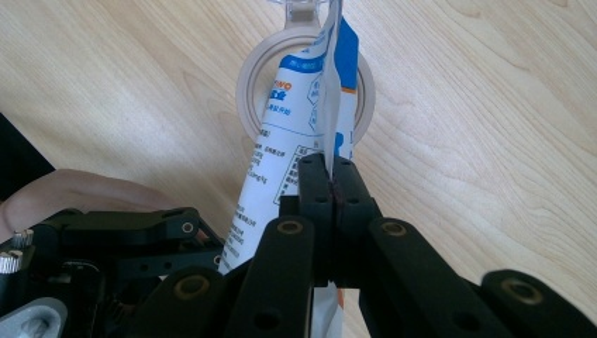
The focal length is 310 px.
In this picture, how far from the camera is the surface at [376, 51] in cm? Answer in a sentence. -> I'd say 26.5 cm.
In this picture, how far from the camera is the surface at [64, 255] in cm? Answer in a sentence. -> I'd say 12.5 cm.
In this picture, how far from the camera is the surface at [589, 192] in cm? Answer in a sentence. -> I'd say 27.2 cm.
